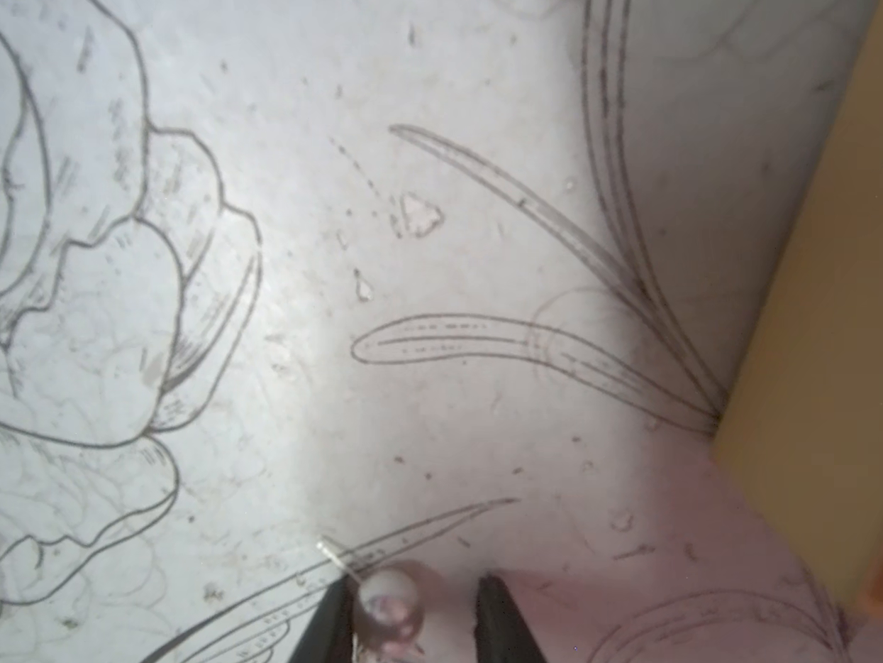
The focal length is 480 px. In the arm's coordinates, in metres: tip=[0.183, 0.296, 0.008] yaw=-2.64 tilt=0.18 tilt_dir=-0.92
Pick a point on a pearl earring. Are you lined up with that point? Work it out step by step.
Pearl earring: pixel (391, 607)
Where the gripper would land: (416, 610)
Offset right in the image: about -0.005 m
Offset up in the image: about 0.002 m
Image right, in the arm's axes = (cos(yaw), sin(yaw)) = (cos(-2.64), sin(-2.64)) = (-0.877, -0.481)
Image up, in the arm's axes = (-sin(yaw), cos(yaw)) = (0.481, -0.877)
Move = offset right * image right + offset up * image up = -0.005 * (-0.877, -0.481) + 0.002 * (0.481, -0.877) = (0.005, 0.001) m
New position = tip + move = (0.183, 0.296) + (0.005, 0.001) = (0.188, 0.297) m
Length of the move = sqrt(0.005^2 + 0.001^2) = 0.005 m
Lined up (within 0.02 m)? 0.005 < 0.02, so yes
